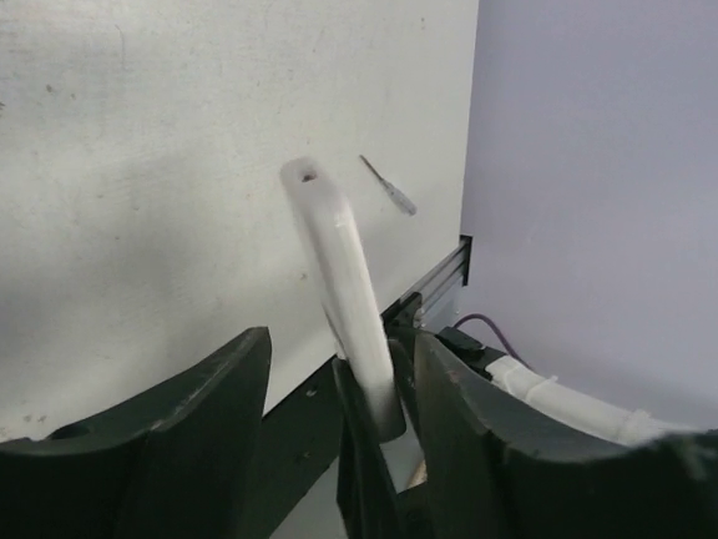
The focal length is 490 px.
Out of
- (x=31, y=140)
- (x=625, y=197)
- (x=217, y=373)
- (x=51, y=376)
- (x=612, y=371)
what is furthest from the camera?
(x=612, y=371)

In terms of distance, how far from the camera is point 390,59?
49.1 cm

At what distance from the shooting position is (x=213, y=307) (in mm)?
344

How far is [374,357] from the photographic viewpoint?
0.631 feet

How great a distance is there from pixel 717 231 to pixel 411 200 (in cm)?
42.7

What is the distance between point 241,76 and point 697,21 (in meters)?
0.57

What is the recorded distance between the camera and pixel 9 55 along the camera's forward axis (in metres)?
0.21

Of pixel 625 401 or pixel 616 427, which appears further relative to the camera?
pixel 625 401

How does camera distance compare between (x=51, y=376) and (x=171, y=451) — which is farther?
(x=51, y=376)

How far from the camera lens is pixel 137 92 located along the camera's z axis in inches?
10.32

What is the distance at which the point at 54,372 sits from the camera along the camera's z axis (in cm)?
25.1

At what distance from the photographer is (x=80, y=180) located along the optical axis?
0.801ft

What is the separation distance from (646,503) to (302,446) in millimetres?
491

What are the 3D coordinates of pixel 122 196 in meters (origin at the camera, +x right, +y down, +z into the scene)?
(-0.129, -0.040, 0.266)

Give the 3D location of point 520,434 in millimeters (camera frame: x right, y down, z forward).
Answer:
(24, 25, 73)

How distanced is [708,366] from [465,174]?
1.552 ft

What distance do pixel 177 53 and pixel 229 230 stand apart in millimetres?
115

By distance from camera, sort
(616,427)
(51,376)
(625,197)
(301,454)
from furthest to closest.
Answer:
(625,197) → (301,454) → (616,427) → (51,376)

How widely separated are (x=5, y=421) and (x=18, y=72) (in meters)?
0.16

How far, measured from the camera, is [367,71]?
458mm

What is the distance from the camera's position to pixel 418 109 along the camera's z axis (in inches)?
22.41

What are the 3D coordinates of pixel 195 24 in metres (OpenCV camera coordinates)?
(-0.095, -0.142, 0.285)

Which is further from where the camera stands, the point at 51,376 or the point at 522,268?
the point at 522,268
